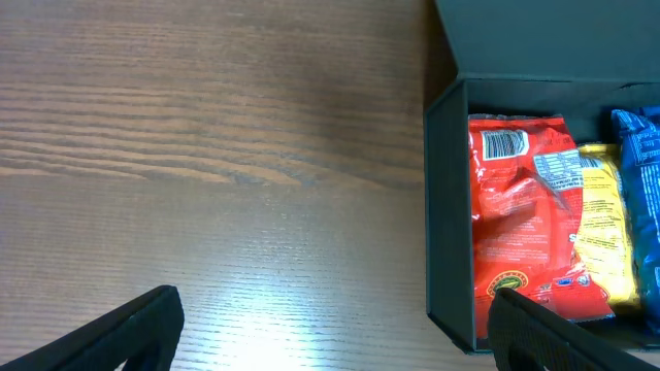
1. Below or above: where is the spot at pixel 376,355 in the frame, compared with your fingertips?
below
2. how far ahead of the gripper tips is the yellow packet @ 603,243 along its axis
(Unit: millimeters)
137
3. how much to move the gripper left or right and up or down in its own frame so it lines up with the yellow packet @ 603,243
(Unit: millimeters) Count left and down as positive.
[-206, 77]
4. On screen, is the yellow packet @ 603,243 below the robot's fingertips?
no
